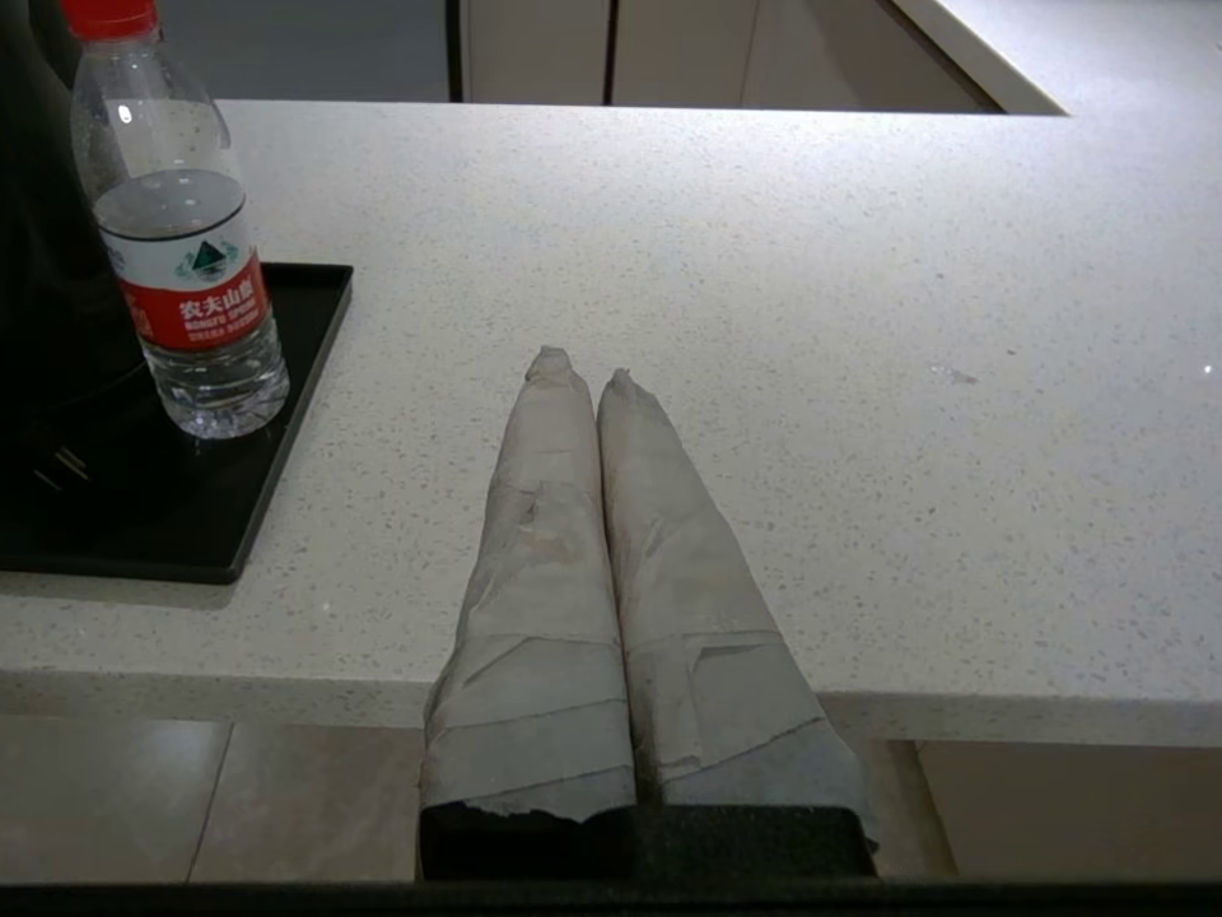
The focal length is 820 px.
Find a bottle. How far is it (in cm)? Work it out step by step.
Location: (154, 157)
Opposite edges: (101, 231), (244, 193)
Size in the image = √((244 − 101)² + (231 − 193)²) = 148 px
Physical size ≈ 6.1 cm
Depth = focal length × physical size / size in the image = 820 × 6.1 / 148 = 33.8 cm
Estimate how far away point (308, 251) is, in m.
0.56
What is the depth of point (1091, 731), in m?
0.34
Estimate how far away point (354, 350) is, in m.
0.48
